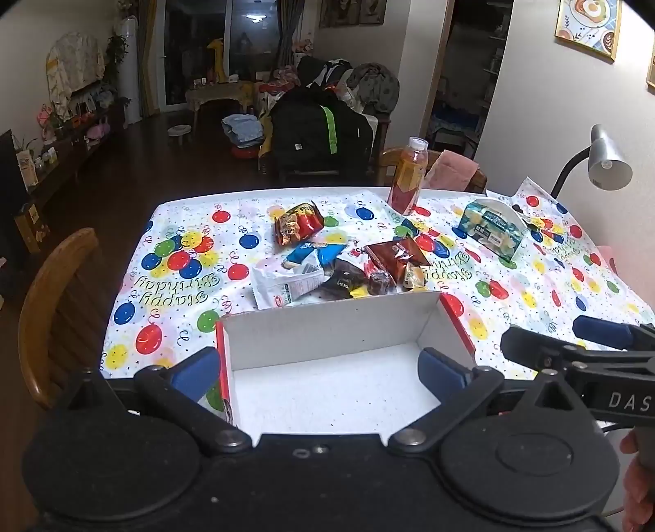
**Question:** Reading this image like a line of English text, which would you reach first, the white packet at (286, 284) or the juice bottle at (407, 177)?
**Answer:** The white packet.

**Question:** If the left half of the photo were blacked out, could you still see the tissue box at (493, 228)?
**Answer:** Yes.

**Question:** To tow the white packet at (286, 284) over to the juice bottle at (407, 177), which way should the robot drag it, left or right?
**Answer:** Right.

